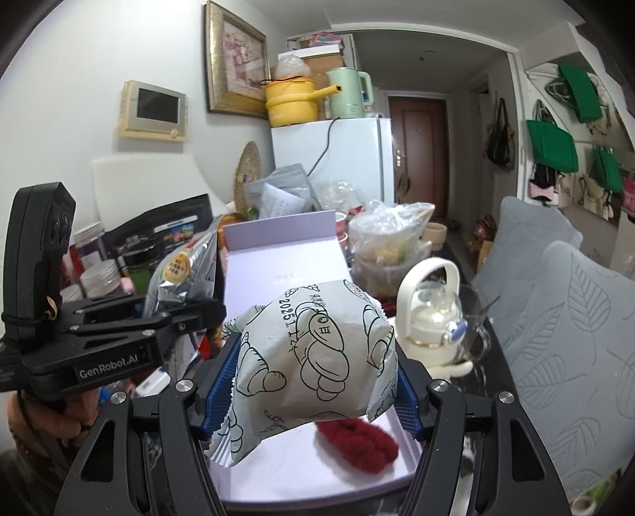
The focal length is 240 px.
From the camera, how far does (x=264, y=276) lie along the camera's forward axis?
43.1 cm

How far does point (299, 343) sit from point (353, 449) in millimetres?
202

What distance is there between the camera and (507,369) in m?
0.29

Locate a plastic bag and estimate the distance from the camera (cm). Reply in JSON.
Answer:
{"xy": [385, 238], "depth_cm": 44.6}

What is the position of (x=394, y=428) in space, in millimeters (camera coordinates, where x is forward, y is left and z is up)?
(250, -103, -199)

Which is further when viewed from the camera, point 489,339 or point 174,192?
point 174,192

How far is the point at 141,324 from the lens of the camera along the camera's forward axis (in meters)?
0.11

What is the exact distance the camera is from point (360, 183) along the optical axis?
0.95 meters

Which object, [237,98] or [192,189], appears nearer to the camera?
[192,189]

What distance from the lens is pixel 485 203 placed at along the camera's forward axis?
2.17 metres

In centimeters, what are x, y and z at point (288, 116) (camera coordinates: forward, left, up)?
(86.2, 9.8, 63.5)

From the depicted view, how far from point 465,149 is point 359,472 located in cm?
354.2

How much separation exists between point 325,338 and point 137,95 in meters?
0.66

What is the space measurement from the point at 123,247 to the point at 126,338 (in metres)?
0.39

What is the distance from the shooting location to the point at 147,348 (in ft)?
0.31

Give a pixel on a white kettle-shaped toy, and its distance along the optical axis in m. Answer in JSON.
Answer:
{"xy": [433, 318], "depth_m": 0.236}

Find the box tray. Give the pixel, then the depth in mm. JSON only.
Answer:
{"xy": [286, 468], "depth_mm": 223}

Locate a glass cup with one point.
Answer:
(472,326)

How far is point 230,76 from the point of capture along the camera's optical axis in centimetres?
63.4

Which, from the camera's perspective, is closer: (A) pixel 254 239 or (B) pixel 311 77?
(A) pixel 254 239

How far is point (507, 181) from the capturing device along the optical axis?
1470mm
